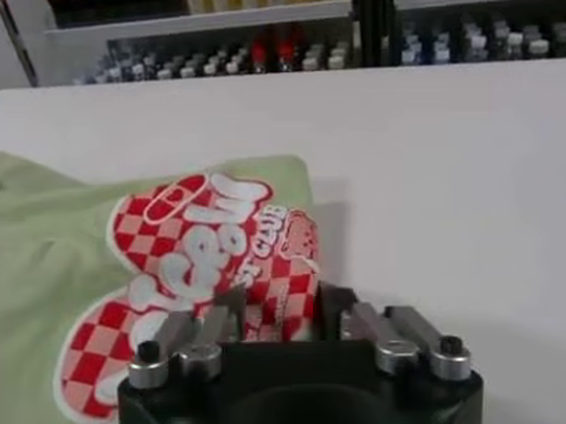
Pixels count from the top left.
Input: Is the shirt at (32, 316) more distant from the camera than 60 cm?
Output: No.
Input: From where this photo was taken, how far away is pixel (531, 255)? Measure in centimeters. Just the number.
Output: 24.8
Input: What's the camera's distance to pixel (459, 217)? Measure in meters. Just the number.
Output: 0.281
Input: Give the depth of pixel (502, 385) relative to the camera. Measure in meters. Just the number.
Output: 0.192
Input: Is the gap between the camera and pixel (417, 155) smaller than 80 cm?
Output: Yes.
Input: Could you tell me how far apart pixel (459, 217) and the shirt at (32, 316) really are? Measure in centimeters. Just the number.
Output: 25.1
